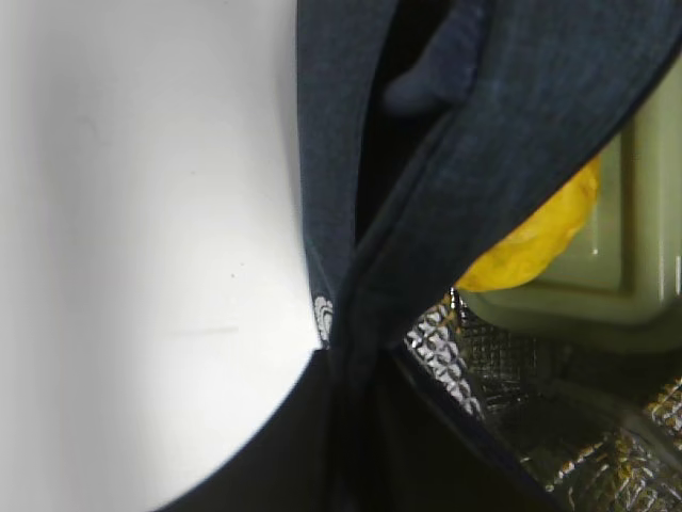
Query: If you measured straight from the point at (x=77, y=140) to the point at (x=151, y=224) with a ruler, what would you get? (Unit: cm)
Result: ~5.2 cm
Query: What's the 3D distance the point at (x=6, y=130) to the point at (x=104, y=346)? (Unit: cm)
Result: ~11.5 cm
Query: Can you tell how far the point at (x=151, y=224) is from the camera? (Unit: cm)
Result: ~26.3 cm
Query: The point at (x=45, y=291): more than 20 cm from the lens or not? (Y/N)
Result: Y
Query: Order the point at (x=291, y=486) and the point at (x=104, y=346) by distance to the camera: which is closest?
Result: The point at (x=291, y=486)
Query: distance camera the point at (x=77, y=140)
(Unit: cm)
Result: ~25.4 cm
Query: distance camera the point at (x=193, y=56)
(Unit: cm)
Result: ~25.2 cm
Query: Depth reading at the point at (x=6, y=130)? (Unit: cm)
Result: ~25.2 cm
